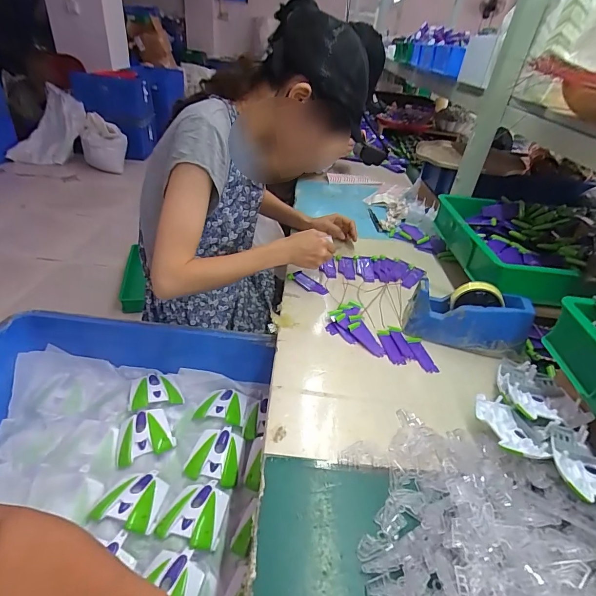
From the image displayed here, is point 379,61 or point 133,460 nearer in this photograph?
point 133,460

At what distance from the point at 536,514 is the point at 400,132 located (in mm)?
1921

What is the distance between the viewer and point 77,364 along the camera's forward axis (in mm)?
760

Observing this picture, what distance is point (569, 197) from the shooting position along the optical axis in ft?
3.387

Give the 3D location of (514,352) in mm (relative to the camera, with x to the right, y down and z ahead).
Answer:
(375, 95, 638)

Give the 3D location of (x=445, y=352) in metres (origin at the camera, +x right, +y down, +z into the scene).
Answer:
(0.261, 0.096, 0.652)

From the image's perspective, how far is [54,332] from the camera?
2.369 feet

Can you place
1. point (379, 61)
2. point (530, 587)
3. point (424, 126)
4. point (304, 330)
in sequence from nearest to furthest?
point (530, 587) < point (304, 330) < point (379, 61) < point (424, 126)

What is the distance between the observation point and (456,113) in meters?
1.878

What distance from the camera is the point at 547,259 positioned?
2.483ft

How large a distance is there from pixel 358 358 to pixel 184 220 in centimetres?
39.6

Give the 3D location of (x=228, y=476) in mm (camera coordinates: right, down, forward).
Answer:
(-117, 301, 620)

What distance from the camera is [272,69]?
2.153ft

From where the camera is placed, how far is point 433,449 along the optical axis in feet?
1.567

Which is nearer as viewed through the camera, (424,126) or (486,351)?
(486,351)

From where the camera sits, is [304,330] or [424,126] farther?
[424,126]

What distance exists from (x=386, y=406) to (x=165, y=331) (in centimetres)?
44.0

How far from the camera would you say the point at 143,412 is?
67.7 centimetres

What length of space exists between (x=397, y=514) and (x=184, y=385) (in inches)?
20.60

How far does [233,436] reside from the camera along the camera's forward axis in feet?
2.188

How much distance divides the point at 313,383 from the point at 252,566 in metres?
0.248

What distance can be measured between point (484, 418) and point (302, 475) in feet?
0.847

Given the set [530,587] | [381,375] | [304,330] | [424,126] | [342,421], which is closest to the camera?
[530,587]
